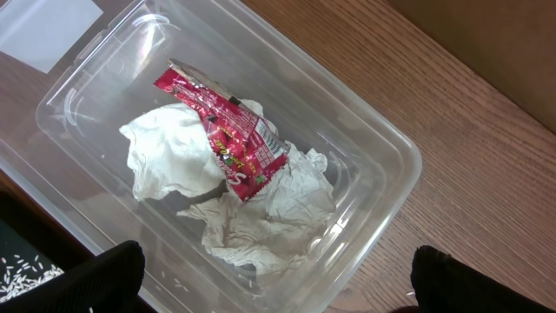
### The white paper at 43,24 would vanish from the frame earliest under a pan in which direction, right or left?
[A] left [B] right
B

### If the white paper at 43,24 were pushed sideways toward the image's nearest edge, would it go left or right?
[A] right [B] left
B

